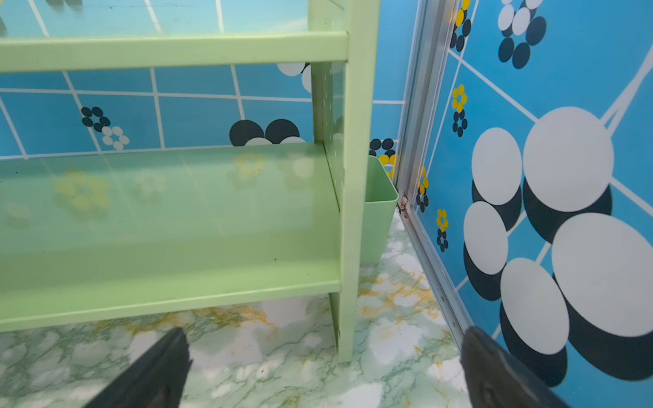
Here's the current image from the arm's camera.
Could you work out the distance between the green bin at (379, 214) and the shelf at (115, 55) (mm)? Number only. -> 255
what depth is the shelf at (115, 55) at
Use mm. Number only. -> 104
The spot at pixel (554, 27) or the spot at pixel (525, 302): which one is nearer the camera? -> spot at pixel (554, 27)
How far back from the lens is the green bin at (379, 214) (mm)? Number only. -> 309
